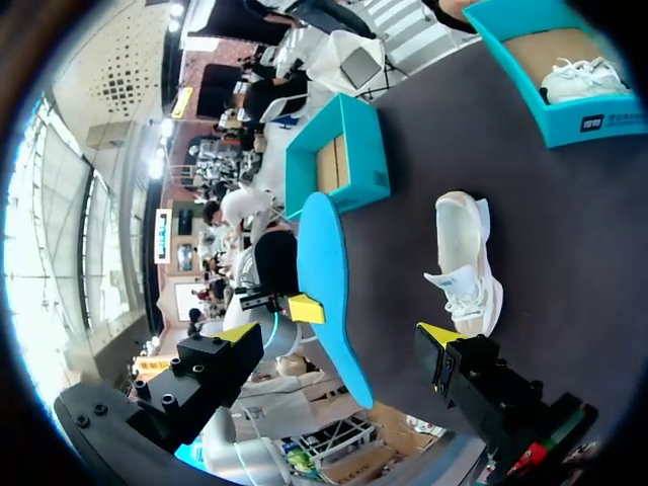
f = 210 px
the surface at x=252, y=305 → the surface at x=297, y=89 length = 212.8 cm
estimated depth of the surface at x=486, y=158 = 32.4 cm
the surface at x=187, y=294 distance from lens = 569.1 cm
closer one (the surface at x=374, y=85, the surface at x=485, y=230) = the surface at x=485, y=230
